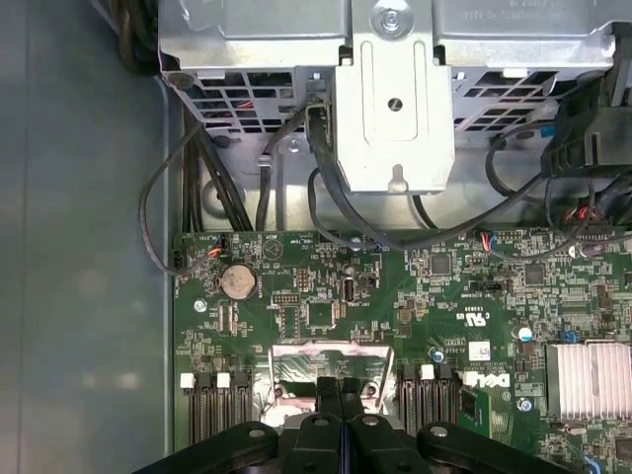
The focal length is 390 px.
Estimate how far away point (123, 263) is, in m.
0.181
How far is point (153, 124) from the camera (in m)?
0.216
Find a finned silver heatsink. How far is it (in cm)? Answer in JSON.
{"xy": [589, 377], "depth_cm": 22.8}
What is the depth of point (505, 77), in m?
0.170
